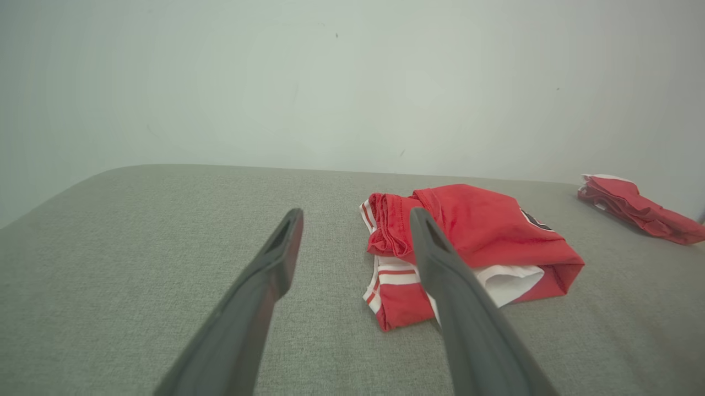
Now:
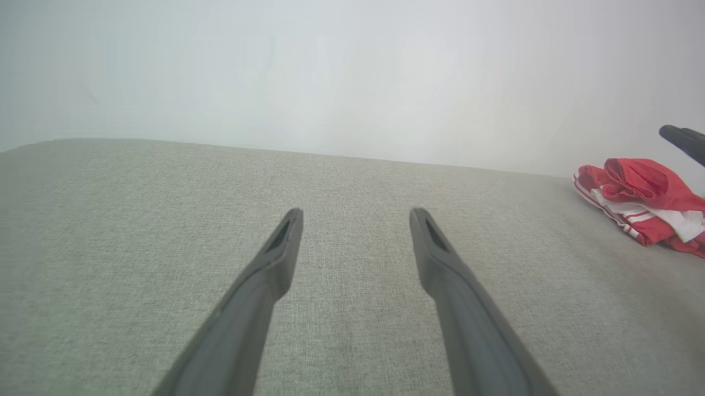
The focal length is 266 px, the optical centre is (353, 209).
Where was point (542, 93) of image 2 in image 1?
[532, 110]
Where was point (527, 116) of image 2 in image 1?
[521, 131]
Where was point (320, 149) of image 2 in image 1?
[337, 168]
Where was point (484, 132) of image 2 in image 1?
[482, 147]
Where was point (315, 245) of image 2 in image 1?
[334, 230]
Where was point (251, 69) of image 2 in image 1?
[280, 105]
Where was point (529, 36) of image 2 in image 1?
[514, 63]
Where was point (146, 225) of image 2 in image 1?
[213, 218]
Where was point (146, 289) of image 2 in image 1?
[220, 256]
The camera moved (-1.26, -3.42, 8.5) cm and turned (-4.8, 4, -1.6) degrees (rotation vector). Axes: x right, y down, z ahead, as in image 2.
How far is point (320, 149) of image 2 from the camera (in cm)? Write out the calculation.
Same point in image 1: (337, 168)
Lens distortion: small
Corrected for the turn = (337, 168) rotated by (4.8, -4, 1.6) degrees = (319, 144)
Shift in y = 144 − 149 = -5 px, too small to triangulate
Depth by eye ≈ 59.6 cm
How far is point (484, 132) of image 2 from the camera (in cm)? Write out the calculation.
Same point in image 1: (482, 147)
Lens distortion: small
Corrected for the turn = (482, 147) rotated by (4.8, -4, 1.6) degrees = (464, 129)
Shift in x = 464 − 484 = -20 px
Pixels from centre = 464 − 353 = 111 px
Depth = (focal length × move right − pixels from centre × move ahead) ÷ shift = (266 × (-1.26) − 111 × 8.5) ÷ (-20) = (-335.16 − 943.5) ÷ (-20) = -1278.66 ÷ (-20) = 63.9 cm
